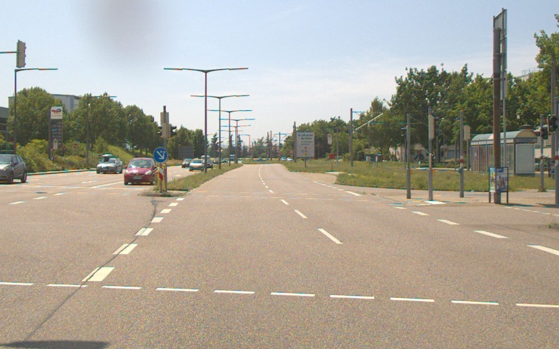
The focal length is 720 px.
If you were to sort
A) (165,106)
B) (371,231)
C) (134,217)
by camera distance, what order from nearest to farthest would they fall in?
(371,231)
(134,217)
(165,106)

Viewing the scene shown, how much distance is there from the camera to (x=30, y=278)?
9.19 meters

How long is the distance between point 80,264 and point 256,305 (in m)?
3.87

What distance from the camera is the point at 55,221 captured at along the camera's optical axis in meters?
17.5

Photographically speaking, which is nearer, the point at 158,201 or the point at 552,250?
the point at 552,250

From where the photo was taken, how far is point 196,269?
10143mm

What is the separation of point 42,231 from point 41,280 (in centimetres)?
634

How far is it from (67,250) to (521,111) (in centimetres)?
7034

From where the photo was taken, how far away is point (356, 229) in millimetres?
16589

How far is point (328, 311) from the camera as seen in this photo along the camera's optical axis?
744cm

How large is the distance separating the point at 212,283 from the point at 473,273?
3632 mm

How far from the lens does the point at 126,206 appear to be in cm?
2306

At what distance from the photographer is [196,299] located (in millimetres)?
8014

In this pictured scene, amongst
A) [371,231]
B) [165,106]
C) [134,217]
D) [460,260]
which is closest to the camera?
[460,260]

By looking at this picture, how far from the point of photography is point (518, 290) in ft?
29.0

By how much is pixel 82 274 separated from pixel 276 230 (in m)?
6.85

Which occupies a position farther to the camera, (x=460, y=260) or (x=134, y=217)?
(x=134, y=217)

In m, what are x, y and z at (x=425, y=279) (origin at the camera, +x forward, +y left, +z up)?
(9.57, -1.91, -1.31)

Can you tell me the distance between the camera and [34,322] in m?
6.71

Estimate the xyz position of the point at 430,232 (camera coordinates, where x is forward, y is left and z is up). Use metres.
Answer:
(16.00, -3.28, -1.21)

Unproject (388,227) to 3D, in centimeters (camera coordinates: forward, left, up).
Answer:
(1712, -256, -117)

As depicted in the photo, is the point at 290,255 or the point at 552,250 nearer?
the point at 290,255

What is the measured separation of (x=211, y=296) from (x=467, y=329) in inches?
112
